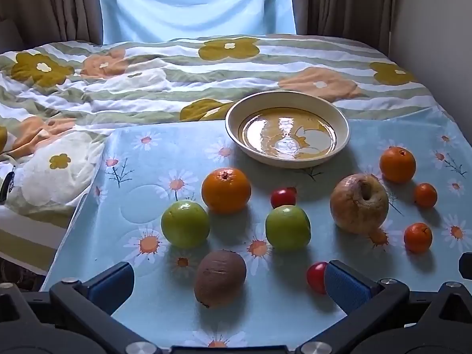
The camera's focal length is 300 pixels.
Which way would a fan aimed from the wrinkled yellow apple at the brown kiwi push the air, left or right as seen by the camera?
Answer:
left
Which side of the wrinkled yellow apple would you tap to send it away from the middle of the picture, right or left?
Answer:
left
